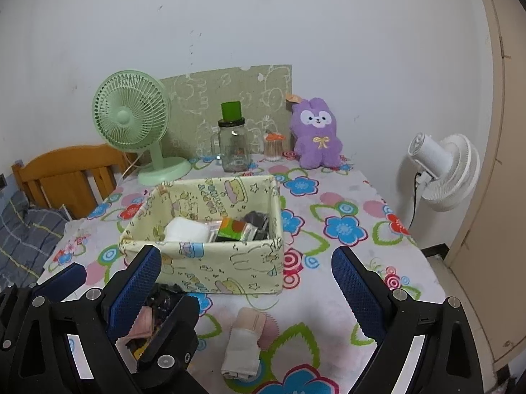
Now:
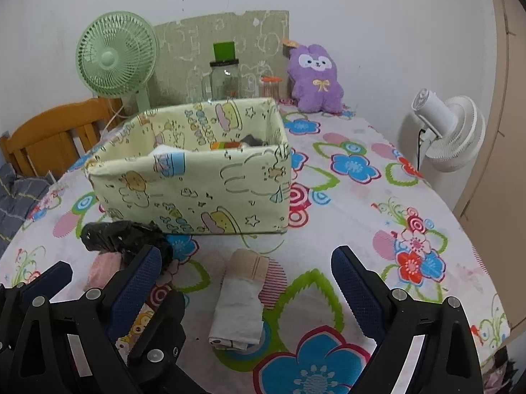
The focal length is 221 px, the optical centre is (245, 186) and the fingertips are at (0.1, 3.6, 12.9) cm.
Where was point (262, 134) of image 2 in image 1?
[264, 205]
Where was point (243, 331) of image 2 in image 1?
[246, 366]
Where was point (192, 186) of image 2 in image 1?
[208, 264]
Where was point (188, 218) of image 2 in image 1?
[204, 283]
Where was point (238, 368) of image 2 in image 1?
[241, 391]
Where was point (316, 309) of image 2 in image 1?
[299, 351]
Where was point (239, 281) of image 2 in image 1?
[243, 331]
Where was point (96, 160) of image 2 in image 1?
[128, 237]
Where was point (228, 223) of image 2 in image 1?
[235, 287]
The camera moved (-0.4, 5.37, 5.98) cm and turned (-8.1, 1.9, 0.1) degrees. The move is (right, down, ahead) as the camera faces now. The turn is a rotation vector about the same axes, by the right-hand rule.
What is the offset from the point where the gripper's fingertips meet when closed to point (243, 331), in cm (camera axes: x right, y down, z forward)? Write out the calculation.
Same point in image 1: (246, 366)
Lens distortion: too large to triangulate
Depth by eye ≈ 13.0 cm
Right of the camera ≈ -0.1 cm
Down from the camera ≈ 10.1 cm
From the fingertips = (right, down, depth) - fingertips = (-0.1, 10.1, 13.0) - (0.1, 3.6, 12.9) = (-0.2, 6.5, 0.1) cm
Would closing now pinch that exact spot? no
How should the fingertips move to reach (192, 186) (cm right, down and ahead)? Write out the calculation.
Same point in image 1: (208, 264)
Lens distortion: too large to triangulate
Depth by eye ≈ 18.2 cm
Right of the camera = (x - centre x) · depth / focal length = (192 - 245) · 18.2 / 221 = -4.4 cm
Down from the camera = (y - centre y) · depth / focal length = (186 - 186) · 18.2 / 221 = 0.0 cm
From the fingertips = (right, down, depth) - fingertips = (-4.4, 0.0, 18.2) - (0.1, 3.6, 12.9) = (-4.5, -3.6, 5.3) cm
Would closing now pinch that exact spot? no
